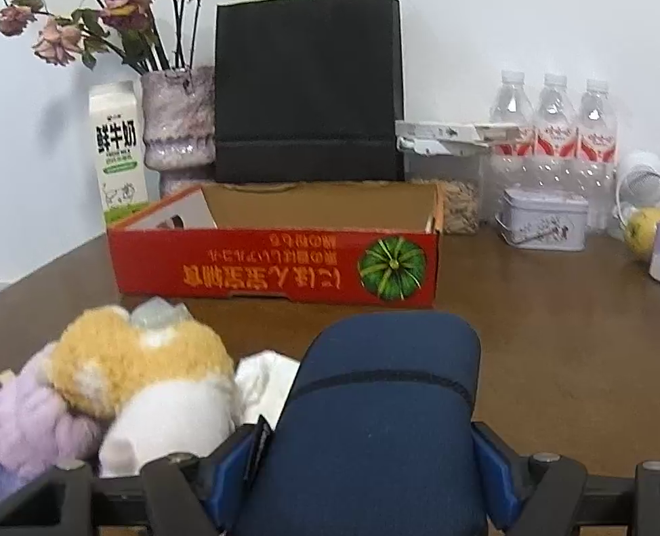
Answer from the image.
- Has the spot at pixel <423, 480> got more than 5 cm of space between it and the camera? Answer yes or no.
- yes
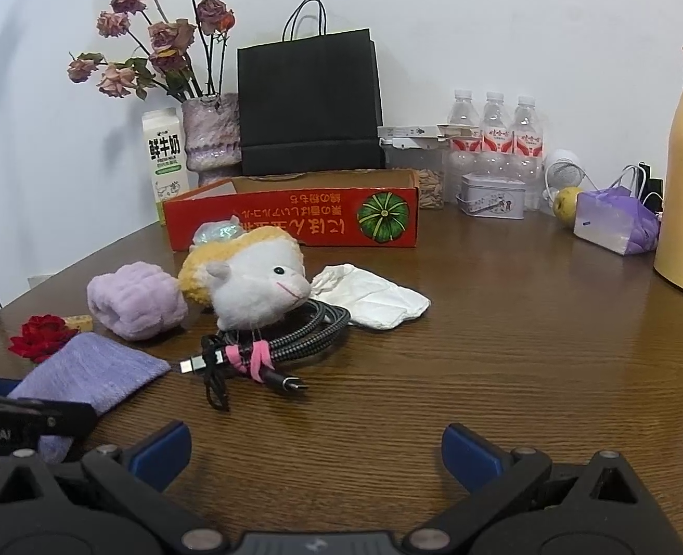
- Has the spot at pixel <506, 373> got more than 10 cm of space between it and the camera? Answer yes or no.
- yes
